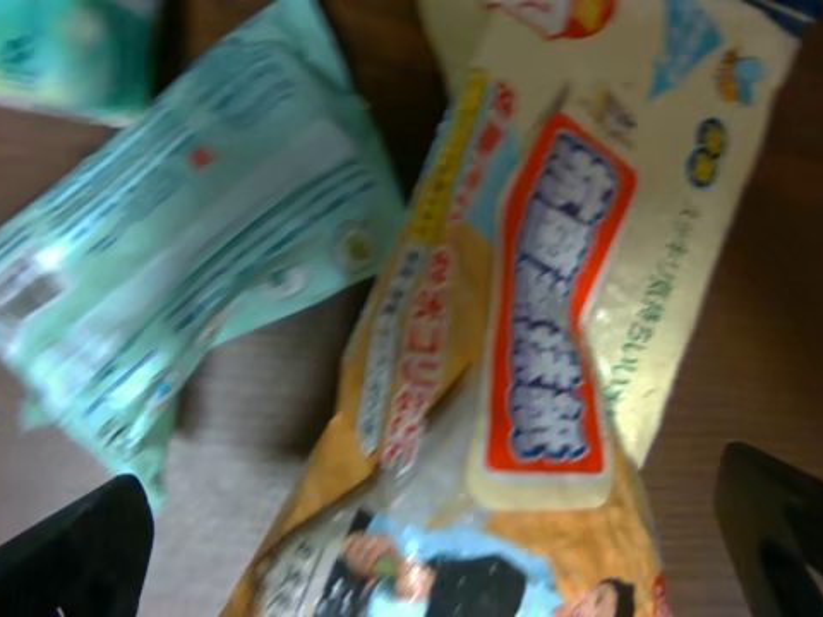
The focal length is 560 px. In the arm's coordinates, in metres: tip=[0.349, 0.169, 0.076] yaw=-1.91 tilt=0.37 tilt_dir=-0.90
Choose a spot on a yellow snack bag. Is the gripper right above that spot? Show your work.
Yellow snack bag: at (465, 513)
Going straight down, the gripper lands at: (398, 474)
Gap right in the picture: about 0.014 m
Gap up in the picture: about -0.010 m
Picture right, in the arm's axes = (cos(yaw), sin(yaw)) = (cos(-1.91), sin(-1.91)) = (-0.333, -0.943)
Picture up, in the arm's axes = (-sin(yaw), cos(yaw)) = (0.943, -0.333)
Move = gap right * picture right + gap up * picture up = 0.014 * (-0.333, -0.943) + (-0.010) * (0.943, -0.333) = (-0.014, -0.010) m
Target = tip + move = (0.349, 0.169) + (-0.014, -0.010) = (0.335, 0.159) m
Distance to move = sqrt((-0.014)^2 + (-0.010)^2) = 0.017 m
Lined up (within 0.02 m)? 0.017 < 0.02, so yes
